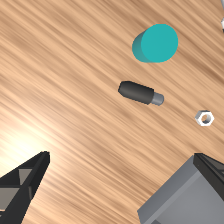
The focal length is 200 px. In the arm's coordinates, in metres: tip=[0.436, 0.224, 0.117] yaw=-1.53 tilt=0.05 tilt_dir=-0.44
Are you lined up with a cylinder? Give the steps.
Cylinder: at (156, 44)
Where the gripper would land: (109, 113)
Gap right in the image ≈ 0.035 m
Gap up in the image ≈ 0.073 m
Image right, in the arm's axes = (cos(yaw), sin(yaw)) = (cos(-1.53), sin(-1.53)) = (0.041, -0.999)
Image up, in the arm's axes = (-sin(yaw), cos(yaw)) = (0.999, 0.041)
Move = gap right × image right + gap up × image up = 0.035 × (0.041, -0.999) + 0.073 × (0.999, 0.041) = (0.074, -0.032) m
Goal = tip + move = (0.436, 0.224) + (0.074, -0.032) = (0.510, 0.192) m
Length of the move = √(0.074² + (-0.032)²) = 0.081 m
Lined up (within 0.02 m)? 0.081 ≥ 0.02, so no
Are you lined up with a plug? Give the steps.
Plug: at (140, 93)
Where the gripper would land: (109, 113)
Gap right in the image ≈ 0.030 m
Gap up in the image ≈ 0.027 m
Image right, in the arm's axes = (cos(yaw), sin(yaw)) = (cos(-1.53), sin(-1.53)) = (0.041, -0.999)
Image up, in the arm's axes = (-sin(yaw), cos(yaw)) = (0.999, 0.041)
Move = gap right × image right + gap up × image up = 0.030 × (0.041, -0.999) + 0.027 × (0.999, 0.041) = (0.028, -0.029) m
Goal = tip + move = (0.436, 0.224) + (0.028, -0.029) = (0.464, 0.195) m
Length of the move = √(0.028² + (-0.029)²) = 0.040 m
Lined up (within 0.02 m)? 0.040 ≥ 0.02, so no
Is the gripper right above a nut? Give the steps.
Nut: at (207, 121)
Where the gripper would land: (109, 113)
Gap right in the image ≈ 0.112 m
Gap up in the image ≈ -0.008 m
Image right, in the arm's axes = (cos(yaw), sin(yaw)) = (cos(-1.53), sin(-1.53)) = (0.041, -0.999)
Image up, in the arm's axes = (-sin(yaw), cos(yaw)) = (0.999, 0.041)
Move = gap right × image right + gap up × image up = 0.112 × (0.041, -0.999) + (-0.008) × (0.999, 0.041) = (-0.003, -0.112) m
Goal = tip + move = (0.436, 0.224) + (-0.003, -0.112) = (0.433, 0.112) m
Length of the move = √((-0.003)² + (-0.112)²) = 0.112 m
Lined up (within 0.02 m)? 0.112 ≥ 0.02, so no
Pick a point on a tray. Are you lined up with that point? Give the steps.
Tray: at (189, 203)
Where the gripper would land: (109, 113)
Gap right in the image ≈ 0.103 m
Gap up in the image ≈ -0.117 m
Image right, in the arm's axes = (cos(yaw), sin(yaw)) = (cos(-1.53), sin(-1.53)) = (0.041, -0.999)
Image up, in the arm's axes = (-sin(yaw), cos(yaw)) = (0.999, 0.041)
Move = gap right × image right + gap up × image up = 0.103 × (0.041, -0.999) + (-0.117) × (0.999, 0.041) = (-0.113, -0.108) m
Goal = tip + move = (0.436, 0.224) + (-0.113, -0.108) = (0.323, 0.116) m
Length of the move = √((-0.113)² + (-0.108)²) = 0.156 m
Lined up (within 0.02 m)? 0.156 ≥ 0.02, so no
